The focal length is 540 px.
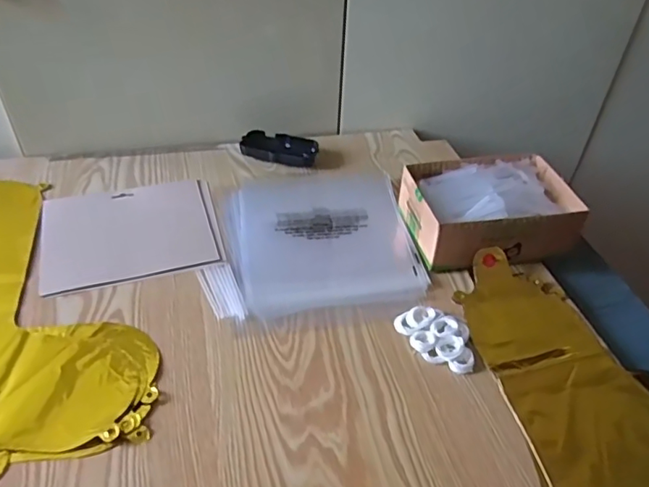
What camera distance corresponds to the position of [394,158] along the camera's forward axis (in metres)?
0.81

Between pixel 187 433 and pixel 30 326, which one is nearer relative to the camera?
pixel 187 433

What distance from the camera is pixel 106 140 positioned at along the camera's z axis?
2.566 feet

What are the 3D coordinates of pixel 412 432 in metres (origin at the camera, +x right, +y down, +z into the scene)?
(0.078, 0.167, 0.477)

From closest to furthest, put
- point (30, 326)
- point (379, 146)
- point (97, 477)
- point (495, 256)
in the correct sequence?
point (97, 477) < point (30, 326) < point (495, 256) < point (379, 146)

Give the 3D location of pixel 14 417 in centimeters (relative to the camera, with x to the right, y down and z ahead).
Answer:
(-26.9, 15.1, 46.8)

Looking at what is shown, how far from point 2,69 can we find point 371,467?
25.90 inches

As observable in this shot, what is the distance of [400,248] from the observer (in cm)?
65.2

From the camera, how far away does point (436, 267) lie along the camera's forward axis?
0.62 m

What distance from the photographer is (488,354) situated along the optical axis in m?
0.55

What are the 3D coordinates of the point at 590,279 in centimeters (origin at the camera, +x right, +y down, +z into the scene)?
(32.8, 4.4, 66.3)

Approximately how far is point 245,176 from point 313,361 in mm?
326

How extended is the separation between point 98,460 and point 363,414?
227 millimetres

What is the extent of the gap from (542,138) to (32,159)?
2.889 feet

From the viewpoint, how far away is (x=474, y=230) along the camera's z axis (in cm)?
59.4

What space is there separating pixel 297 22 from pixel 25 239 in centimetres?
45.0

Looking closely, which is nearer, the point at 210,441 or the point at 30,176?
the point at 210,441

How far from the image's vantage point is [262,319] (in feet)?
1.85

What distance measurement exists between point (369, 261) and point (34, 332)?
364 millimetres

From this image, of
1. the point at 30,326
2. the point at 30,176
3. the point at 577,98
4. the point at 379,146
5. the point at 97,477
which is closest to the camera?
the point at 97,477

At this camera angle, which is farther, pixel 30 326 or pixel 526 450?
pixel 30 326

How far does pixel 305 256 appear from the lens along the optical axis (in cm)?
63.8

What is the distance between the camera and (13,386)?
0.49 meters
